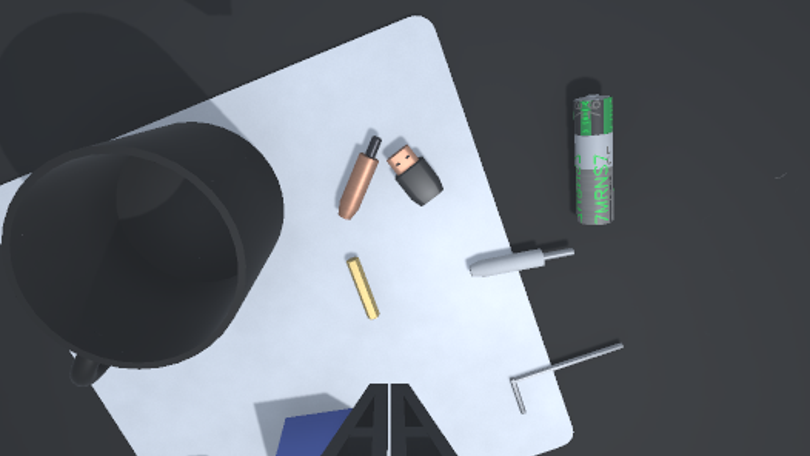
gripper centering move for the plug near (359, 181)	Left by 2 centimetres / up by 2 centimetres
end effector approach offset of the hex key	17 centimetres
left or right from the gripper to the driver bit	Left
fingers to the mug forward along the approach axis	16 centimetres
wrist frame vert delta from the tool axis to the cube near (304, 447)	Down by 13 centimetres
